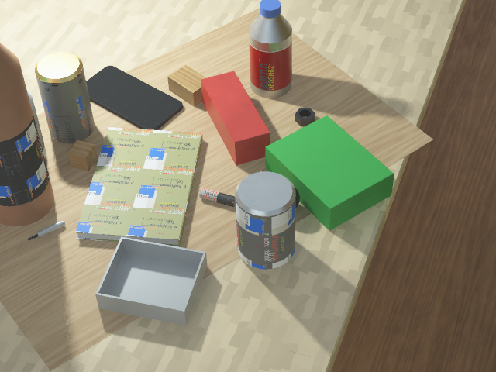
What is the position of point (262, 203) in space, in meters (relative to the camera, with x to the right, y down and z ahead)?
(0.017, 0.021, 1.136)

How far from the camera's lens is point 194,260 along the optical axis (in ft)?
3.96

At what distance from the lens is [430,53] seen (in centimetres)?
149.6

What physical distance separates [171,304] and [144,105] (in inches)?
14.55

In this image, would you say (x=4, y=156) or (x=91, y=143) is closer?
(x=4, y=156)

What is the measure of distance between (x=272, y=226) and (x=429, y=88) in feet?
1.42

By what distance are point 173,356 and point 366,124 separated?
47.2cm

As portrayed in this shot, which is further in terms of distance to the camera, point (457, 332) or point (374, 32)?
point (457, 332)

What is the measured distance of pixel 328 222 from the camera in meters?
1.24

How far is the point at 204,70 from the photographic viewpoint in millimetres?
1482

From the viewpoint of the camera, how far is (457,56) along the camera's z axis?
2478 millimetres

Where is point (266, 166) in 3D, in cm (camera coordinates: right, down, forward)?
(2.6, -2.8, 132.2)

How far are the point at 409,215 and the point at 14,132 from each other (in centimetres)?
114.9

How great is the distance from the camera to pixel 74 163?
1.33 metres

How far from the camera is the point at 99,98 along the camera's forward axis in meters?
1.43

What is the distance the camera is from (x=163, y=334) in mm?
1144

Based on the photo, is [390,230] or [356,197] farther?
[390,230]
